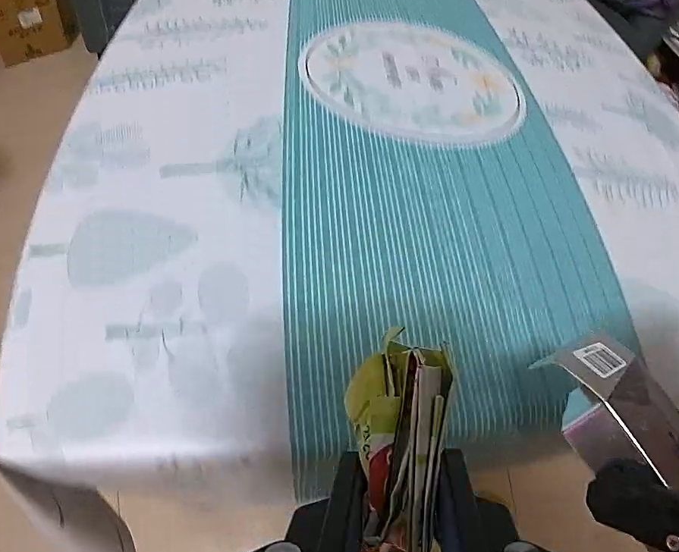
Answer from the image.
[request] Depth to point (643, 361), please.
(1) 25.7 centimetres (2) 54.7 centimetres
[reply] (1) 25.7 centimetres
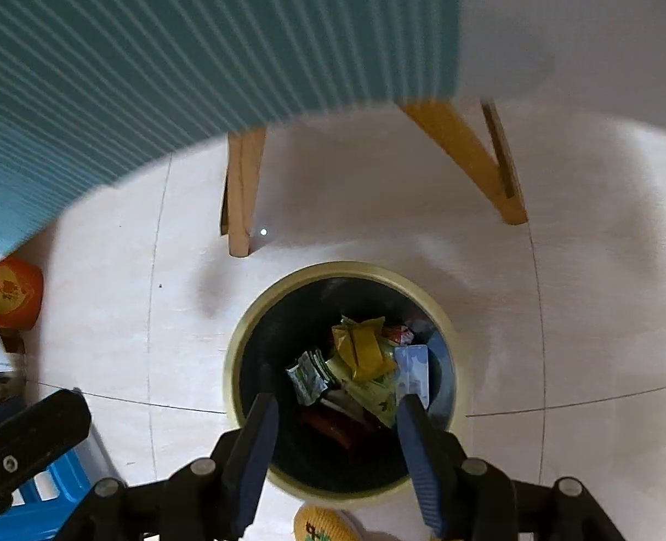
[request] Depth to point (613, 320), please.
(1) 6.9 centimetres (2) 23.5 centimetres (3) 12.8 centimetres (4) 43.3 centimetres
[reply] (4) 43.3 centimetres
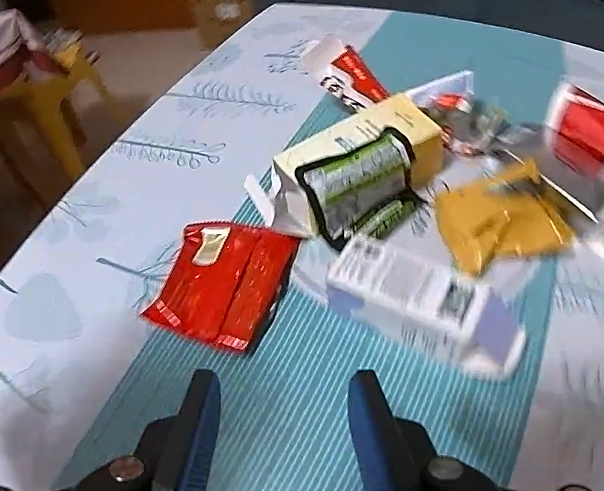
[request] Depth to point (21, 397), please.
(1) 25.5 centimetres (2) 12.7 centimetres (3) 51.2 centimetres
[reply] (1) 25.5 centimetres
